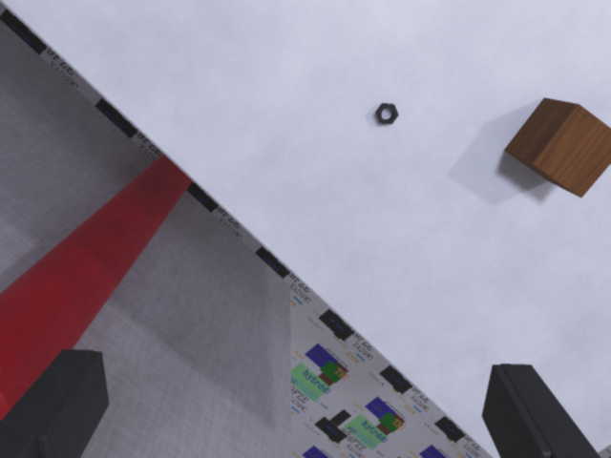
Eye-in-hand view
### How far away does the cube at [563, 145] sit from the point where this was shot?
Around 29.7 centimeters

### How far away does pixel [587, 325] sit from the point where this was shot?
Around 39.1 centimeters

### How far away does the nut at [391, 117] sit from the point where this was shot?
Around 32.4 centimeters

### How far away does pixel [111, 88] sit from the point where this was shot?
Around 31.6 centimeters

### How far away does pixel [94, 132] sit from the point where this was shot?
Around 106.7 centimeters

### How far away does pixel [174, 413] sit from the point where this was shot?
Around 64.6 centimeters

